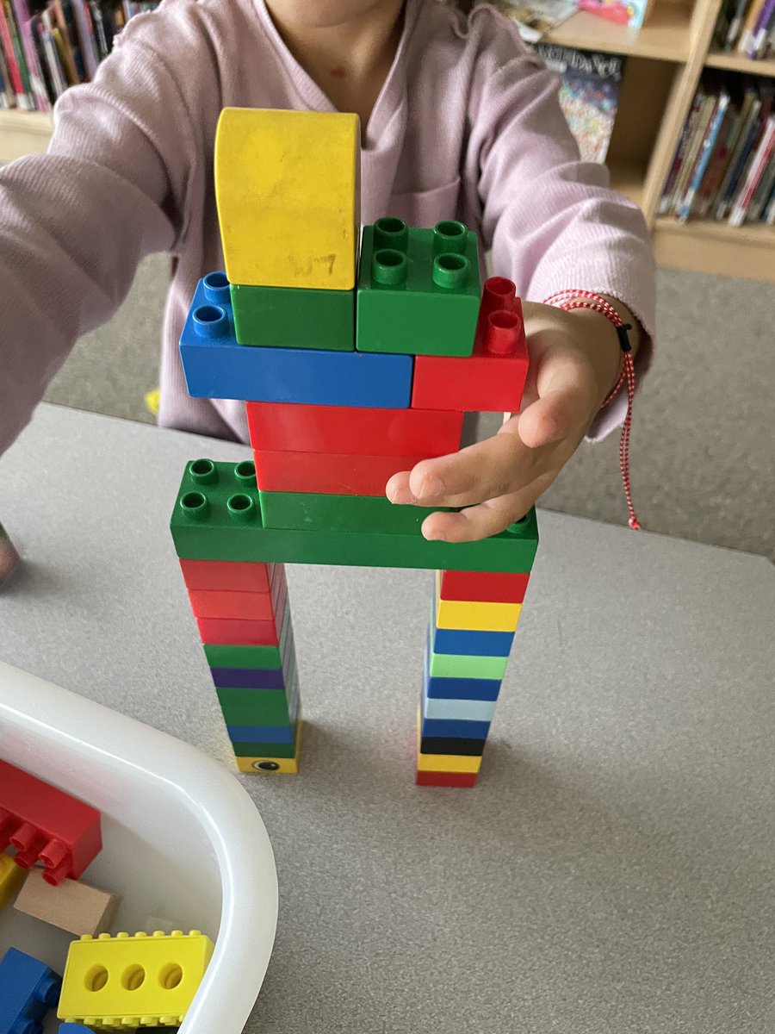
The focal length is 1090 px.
Is the breadth of the block tower at pixel [341, 429] smaller than 50 mm? nope
Check the length of the block tower at pixel [341, 429]. 208 mm
How long is the red duplo brick at pixel [352, 429]? 66 mm
If I'm looking through this camera, how far away is the block tower at pixel [341, 429]? 342 mm
which one is more distant the pink sleeve at pixel [553, 195] or the red duplo brick at pixel [352, 429] the pink sleeve
